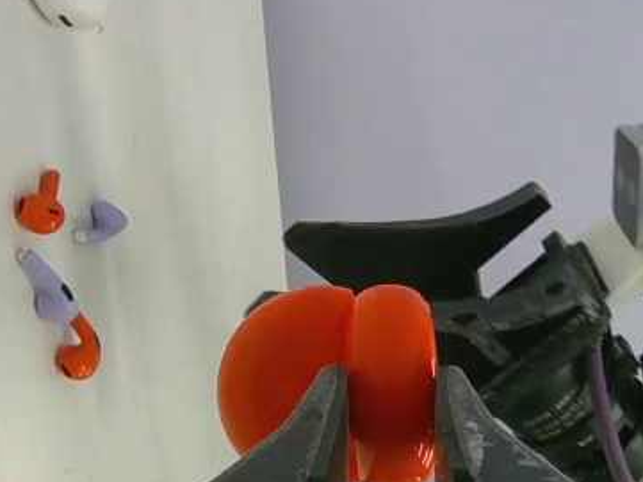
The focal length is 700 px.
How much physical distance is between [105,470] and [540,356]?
0.656ft

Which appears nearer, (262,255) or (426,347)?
(426,347)

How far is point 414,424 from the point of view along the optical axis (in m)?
0.14

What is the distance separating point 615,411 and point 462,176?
1.699 feet

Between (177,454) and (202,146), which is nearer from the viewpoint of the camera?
(177,454)

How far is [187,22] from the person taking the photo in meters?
0.48

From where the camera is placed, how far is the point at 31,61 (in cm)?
28.7

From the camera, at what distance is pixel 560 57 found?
2.438 feet

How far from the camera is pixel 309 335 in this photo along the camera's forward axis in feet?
0.52

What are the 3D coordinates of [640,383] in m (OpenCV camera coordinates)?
(0.138, 0.061, 0.283)

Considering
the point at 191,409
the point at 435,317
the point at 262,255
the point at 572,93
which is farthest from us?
the point at 572,93

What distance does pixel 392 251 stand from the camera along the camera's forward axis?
32.2 cm

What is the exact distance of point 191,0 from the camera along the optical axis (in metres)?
0.50

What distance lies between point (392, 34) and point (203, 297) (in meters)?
0.43

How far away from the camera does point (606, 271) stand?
0.26m

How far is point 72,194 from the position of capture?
310 millimetres

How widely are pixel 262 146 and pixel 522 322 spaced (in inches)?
19.14

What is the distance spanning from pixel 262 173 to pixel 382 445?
549 millimetres

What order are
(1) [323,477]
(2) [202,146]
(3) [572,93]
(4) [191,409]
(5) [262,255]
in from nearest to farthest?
(1) [323,477] < (4) [191,409] < (2) [202,146] < (5) [262,255] < (3) [572,93]

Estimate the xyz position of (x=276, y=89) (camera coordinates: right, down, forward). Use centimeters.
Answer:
(-4.7, -16.7, 79.4)

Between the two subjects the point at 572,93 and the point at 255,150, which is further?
the point at 572,93

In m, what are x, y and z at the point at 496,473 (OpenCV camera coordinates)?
(0.022, 0.029, 0.084)

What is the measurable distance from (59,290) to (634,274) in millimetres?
217
